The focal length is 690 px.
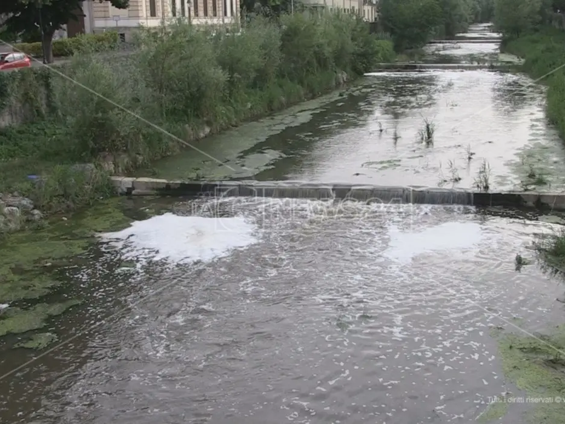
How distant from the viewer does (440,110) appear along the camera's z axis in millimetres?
25623

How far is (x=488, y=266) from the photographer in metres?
10.5

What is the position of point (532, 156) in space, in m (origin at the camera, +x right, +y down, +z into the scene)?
(6.21, -1.38, 17.06)

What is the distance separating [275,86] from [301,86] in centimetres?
274

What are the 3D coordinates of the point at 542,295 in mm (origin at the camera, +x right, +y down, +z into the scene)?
(3599, 1151, 9492)

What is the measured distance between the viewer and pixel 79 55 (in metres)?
17.0

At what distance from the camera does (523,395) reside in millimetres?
7131

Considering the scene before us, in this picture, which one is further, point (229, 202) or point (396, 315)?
point (229, 202)

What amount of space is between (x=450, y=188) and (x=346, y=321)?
20.7ft

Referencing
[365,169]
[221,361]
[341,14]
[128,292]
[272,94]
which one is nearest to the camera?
[221,361]

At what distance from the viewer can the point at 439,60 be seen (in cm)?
4712

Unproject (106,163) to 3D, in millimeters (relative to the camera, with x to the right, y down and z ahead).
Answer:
(-4052, -1122, 16122)

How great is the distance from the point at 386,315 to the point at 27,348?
4470 mm

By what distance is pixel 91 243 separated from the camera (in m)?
12.1

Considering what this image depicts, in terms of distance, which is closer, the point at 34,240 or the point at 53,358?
the point at 53,358

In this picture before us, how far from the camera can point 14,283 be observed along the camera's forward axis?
10.4 meters

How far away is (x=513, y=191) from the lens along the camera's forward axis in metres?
13.8

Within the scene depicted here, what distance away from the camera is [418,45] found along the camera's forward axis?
189 ft

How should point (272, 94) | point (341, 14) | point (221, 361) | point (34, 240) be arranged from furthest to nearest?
1. point (341, 14)
2. point (272, 94)
3. point (34, 240)
4. point (221, 361)

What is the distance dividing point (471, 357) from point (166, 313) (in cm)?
398

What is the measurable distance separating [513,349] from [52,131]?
13.3m

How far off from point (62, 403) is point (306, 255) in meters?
4.88

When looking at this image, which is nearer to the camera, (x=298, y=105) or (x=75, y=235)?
(x=75, y=235)
